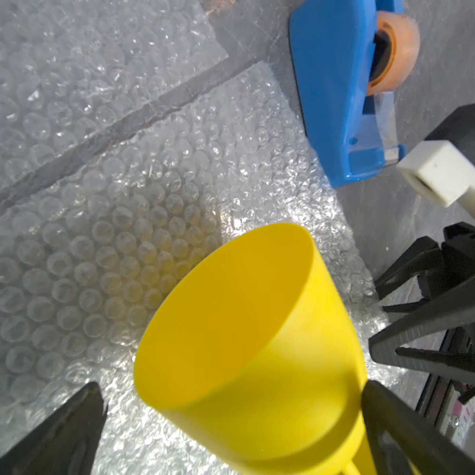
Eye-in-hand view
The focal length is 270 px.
How far in the gripper's pointing direction does the bubble wrap seen at (15,317) lie beyond the fingertips? Use inches.
Answer:
0.7 inches.
Before grasping the bubble wrap seen at (15,317), what lateral and vertical alignment move is needed? Use inches.
Answer:
Correction is 3.4 inches left and 0.6 inches up.
